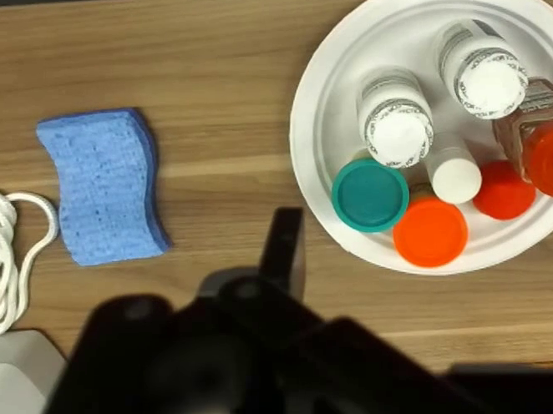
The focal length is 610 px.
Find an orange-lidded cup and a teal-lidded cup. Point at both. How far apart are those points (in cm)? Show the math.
Orange-lidded cup: at (430, 232), depth ≈ 41.2 cm
Teal-lidded cup: at (369, 196), depth ≈ 40.4 cm
Gap across the image ≈ 4.8 cm
Depth gap = 41.2 − 40.4 = 0.8 cm
Total distance = √(gap across the image² + depth gap²) = √(4.8² + 0.8²) = 4.9 cm
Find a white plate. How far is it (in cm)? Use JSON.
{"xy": [352, 33], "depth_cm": 39.7}
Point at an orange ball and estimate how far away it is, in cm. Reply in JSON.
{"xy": [505, 191], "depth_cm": 41.6}
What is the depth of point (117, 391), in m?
0.09
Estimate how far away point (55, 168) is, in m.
0.45
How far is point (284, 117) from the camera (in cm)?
43.9
